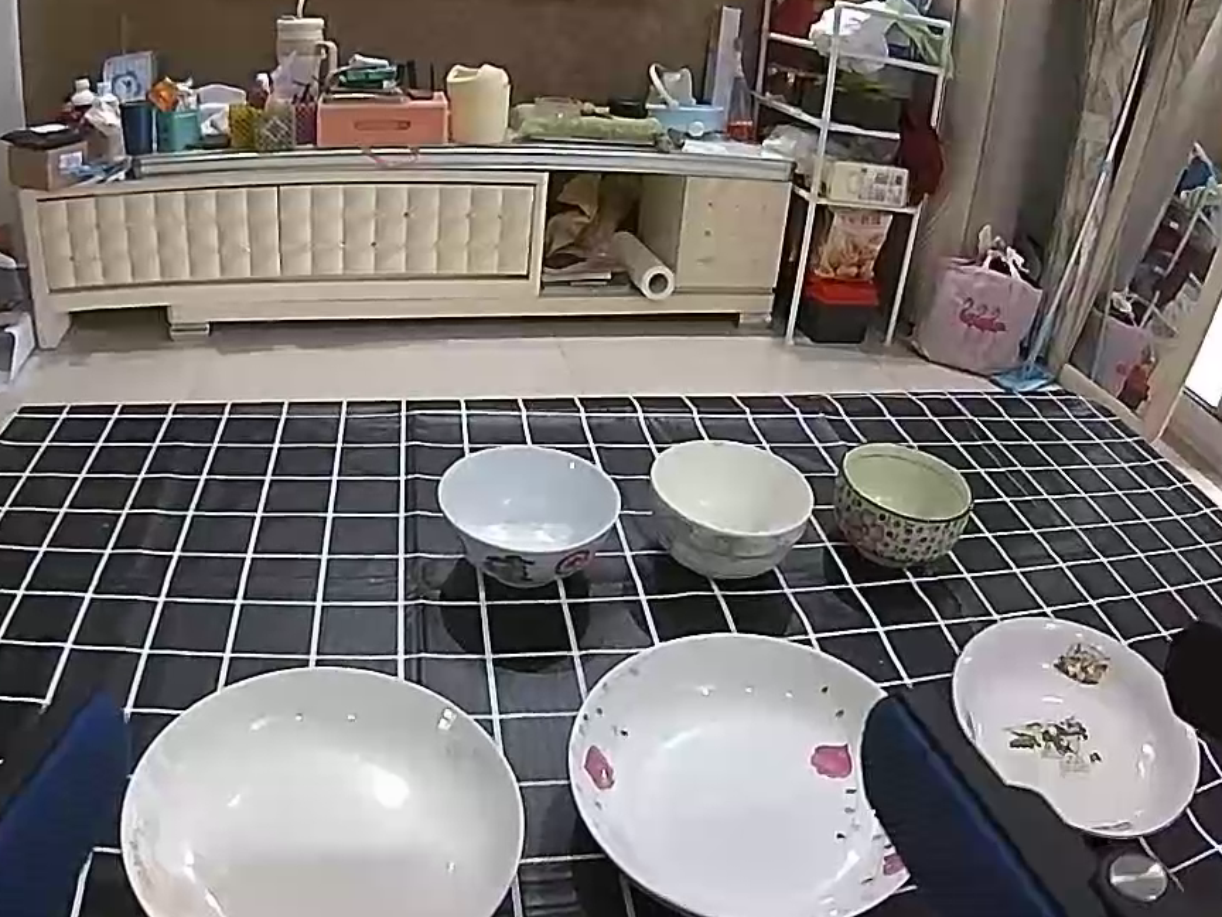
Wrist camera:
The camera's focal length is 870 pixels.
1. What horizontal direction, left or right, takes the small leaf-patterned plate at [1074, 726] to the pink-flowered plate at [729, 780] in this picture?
left
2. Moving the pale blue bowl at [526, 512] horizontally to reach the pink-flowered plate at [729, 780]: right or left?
right
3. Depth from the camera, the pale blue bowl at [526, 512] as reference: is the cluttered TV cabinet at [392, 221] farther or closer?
farther
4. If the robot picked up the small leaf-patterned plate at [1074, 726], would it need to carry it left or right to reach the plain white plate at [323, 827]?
left
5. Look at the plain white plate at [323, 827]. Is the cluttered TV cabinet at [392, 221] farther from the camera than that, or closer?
farther
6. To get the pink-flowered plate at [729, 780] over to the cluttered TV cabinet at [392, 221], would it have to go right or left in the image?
left
